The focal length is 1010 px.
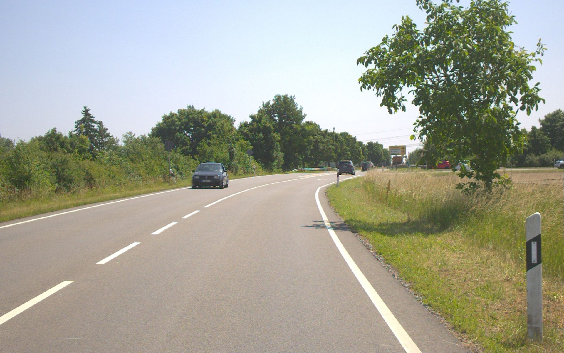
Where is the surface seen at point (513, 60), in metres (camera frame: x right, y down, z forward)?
(5.39, -2.57, 23.28)

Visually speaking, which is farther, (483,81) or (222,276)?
(483,81)

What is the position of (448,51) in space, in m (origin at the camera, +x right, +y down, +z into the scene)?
(3.81, -2.73, 22.76)

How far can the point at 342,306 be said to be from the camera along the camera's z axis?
10488 millimetres

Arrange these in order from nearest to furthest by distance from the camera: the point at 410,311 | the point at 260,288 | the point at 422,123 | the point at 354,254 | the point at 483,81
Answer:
the point at 410,311 < the point at 260,288 < the point at 354,254 < the point at 483,81 < the point at 422,123

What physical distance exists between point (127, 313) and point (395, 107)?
17199 millimetres

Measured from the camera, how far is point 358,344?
835 cm

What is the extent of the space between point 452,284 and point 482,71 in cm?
1111

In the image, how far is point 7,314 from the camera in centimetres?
1000

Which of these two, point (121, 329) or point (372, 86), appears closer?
point (121, 329)

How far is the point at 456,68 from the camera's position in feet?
79.9

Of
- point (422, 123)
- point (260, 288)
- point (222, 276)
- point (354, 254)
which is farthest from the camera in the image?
point (422, 123)

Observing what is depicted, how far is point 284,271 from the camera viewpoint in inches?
545

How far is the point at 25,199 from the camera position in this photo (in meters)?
33.3

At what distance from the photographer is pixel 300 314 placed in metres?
9.90

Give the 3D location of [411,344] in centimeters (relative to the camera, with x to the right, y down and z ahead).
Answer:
(110, 142, 843)

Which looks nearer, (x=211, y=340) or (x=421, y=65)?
(x=211, y=340)

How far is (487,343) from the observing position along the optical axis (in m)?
8.43

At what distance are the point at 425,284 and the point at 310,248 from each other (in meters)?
5.17

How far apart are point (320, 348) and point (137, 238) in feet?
36.9

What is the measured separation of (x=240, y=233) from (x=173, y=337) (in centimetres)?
1175

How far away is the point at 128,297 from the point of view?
1108cm

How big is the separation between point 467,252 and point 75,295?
832 centimetres
